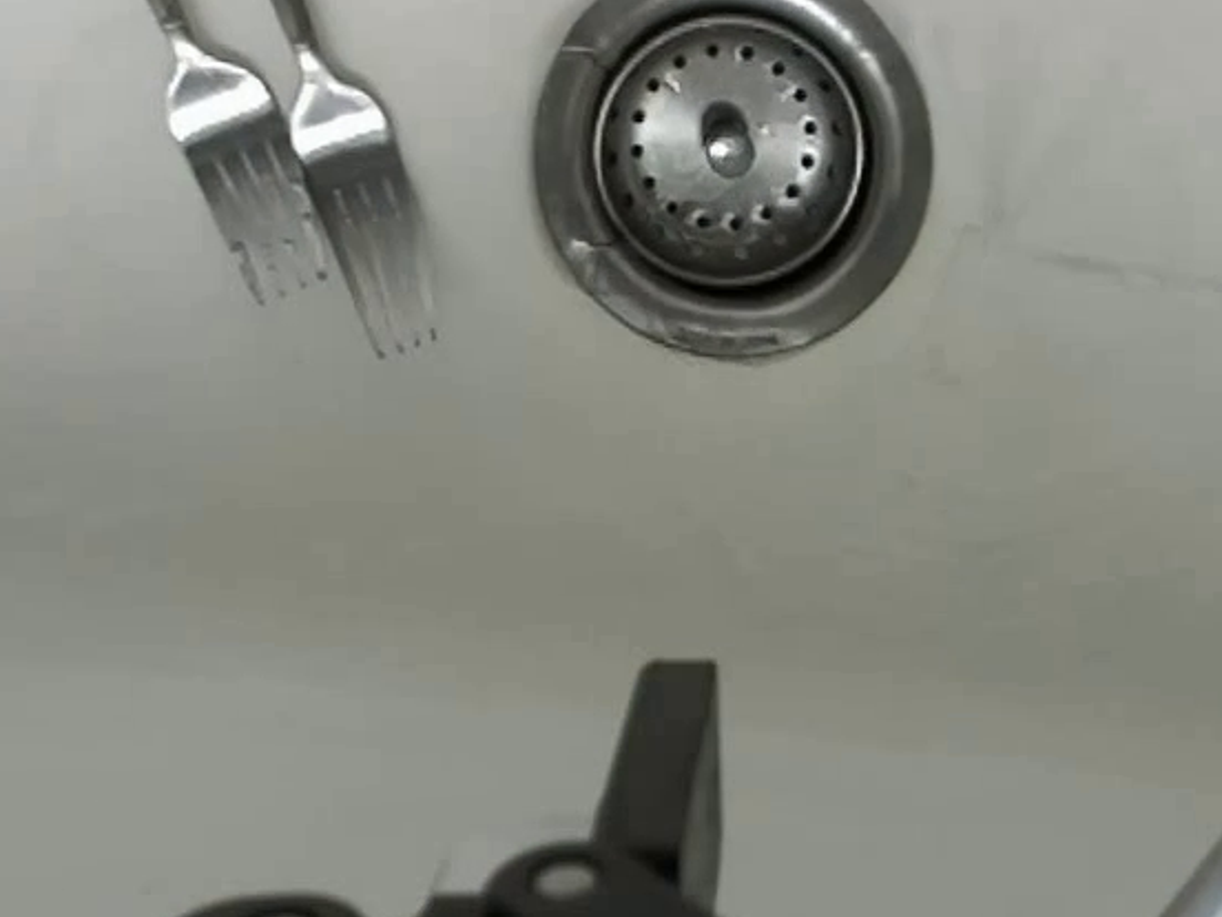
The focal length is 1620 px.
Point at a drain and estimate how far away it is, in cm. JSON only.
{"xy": [727, 109], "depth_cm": 46.4}
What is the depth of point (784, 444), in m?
0.486
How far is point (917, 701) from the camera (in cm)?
50.5
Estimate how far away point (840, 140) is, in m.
0.469
